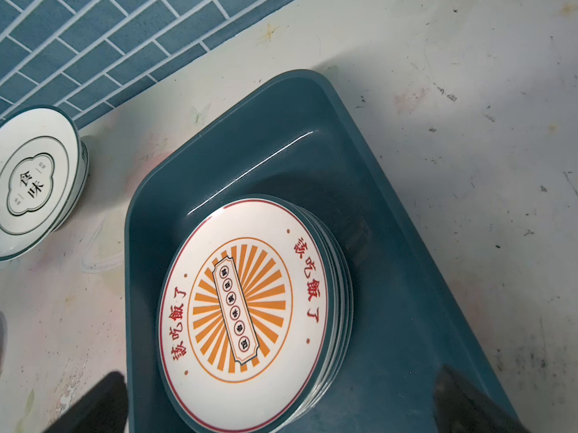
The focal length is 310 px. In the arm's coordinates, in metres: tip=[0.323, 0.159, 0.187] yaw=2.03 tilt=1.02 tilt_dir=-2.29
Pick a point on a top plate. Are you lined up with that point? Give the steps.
Top plate: at (17, 191)
Spot straight below the gripper: (394, 371)
Error right in the image ≈ -0.402 m
Error up in the image ≈ 0.190 m
Image right, in the arm's axes = (cos(yaw), sin(yaw)) = (cos(2.03), sin(2.03)) = (-0.443, 0.896)
Image up, in the arm's axes = (-sin(yaw), cos(yaw)) = (-0.896, -0.443)
Move = error right × image right + error up × image up = -0.402 × (-0.443, 0.896) + 0.190 × (-0.896, -0.443) = (0.008, -0.444) m
Goal = tip + move = (0.323, 0.159) + (0.008, -0.444) = (0.331, -0.285) m
Length of the move = √(0.008² + (-0.444)²) = 0.444 m
Lined up (within 0.02 m)? 0.444 ≥ 0.02, so no
